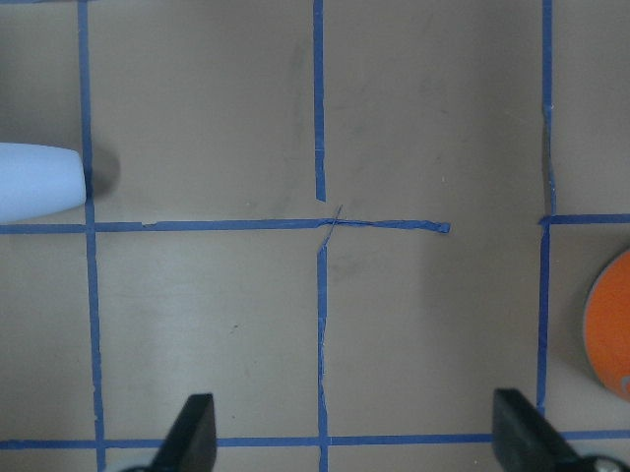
Operator: From the camera, how far is the point at (315,372) (inches)? Just the number.
Robot: 19.5
Operator: Compute the depth of the point at (598,102) in camera coordinates. (in inches) Just the number.
Robot: 18.8
Operator: Depth estimate for the point at (534,141), please. (in inches) Just the number.
Robot: 18.9
Operator: Say whether the point at (331,82) is located less than 9 in from the camera that shot this. Reply YES or NO.
Robot: NO
Operator: Depth reading at the point at (482,286) (inches)? Just the number.
Robot: 19.3
Operator: Depth estimate for the point at (131,23), please. (in inches) Just the number.
Robot: 18.5
Operator: What's the depth of the point at (354,245) in this frame (inches)? Just the number.
Robot: 19.1
